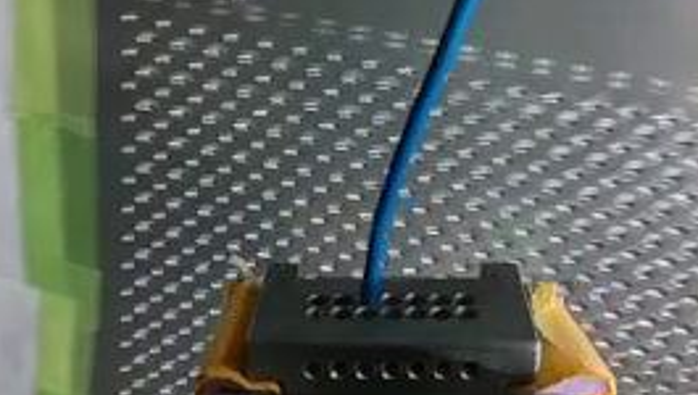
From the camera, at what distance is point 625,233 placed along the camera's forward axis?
0.442 meters

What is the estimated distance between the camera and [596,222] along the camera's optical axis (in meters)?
0.443

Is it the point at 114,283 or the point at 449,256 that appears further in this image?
the point at 114,283

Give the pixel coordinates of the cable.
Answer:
[430, 104]

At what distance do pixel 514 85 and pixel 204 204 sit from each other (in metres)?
0.201

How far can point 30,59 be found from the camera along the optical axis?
0.479 meters

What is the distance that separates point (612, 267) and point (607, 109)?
9.4 cm

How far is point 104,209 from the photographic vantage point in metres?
0.507

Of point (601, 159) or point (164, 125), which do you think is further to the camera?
point (164, 125)

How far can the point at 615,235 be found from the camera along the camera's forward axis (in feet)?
1.460

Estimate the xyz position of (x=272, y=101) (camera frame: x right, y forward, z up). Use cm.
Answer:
(-4.4, 45.8, 5.5)

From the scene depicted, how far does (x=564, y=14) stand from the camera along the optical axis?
406mm

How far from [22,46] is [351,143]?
0.665 feet

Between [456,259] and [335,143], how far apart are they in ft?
0.327

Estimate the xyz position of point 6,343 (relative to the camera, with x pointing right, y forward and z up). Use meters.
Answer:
(-0.239, 0.566, -0.102)

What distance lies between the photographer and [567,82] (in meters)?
0.418

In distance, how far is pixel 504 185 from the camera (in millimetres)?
447

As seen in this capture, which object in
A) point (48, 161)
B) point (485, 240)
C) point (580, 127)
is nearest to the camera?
point (580, 127)
